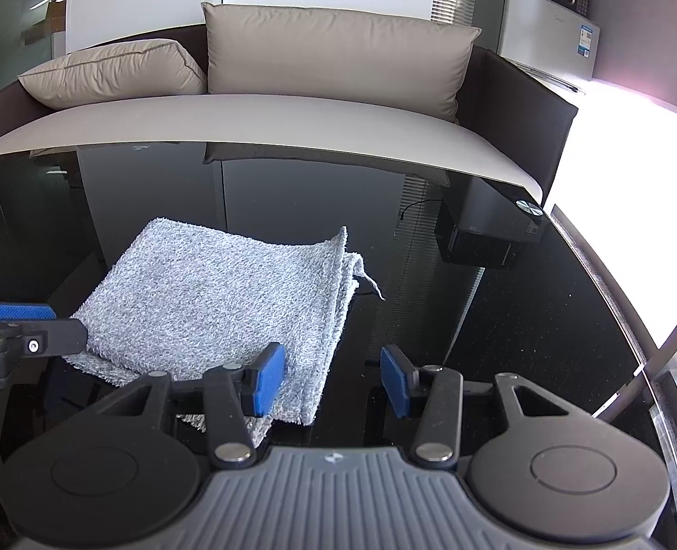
distance camera to the spot at (423,46) (cm): 98.9
proximity winner the spot at (132,122) vs the spot at (443,419): spot at (443,419)
camera range to the spot at (561,140) (cm): 61.0
more distant of the spot at (125,213) / the spot at (406,13): spot at (406,13)
the spot at (339,338) distance from viewpoint (cm): 19.1
the spot at (125,213) ↔ the spot at (561,140) distance (cm): 82.0
3D dist the spot at (443,419) to the spot at (406,13) (cm): 164.6
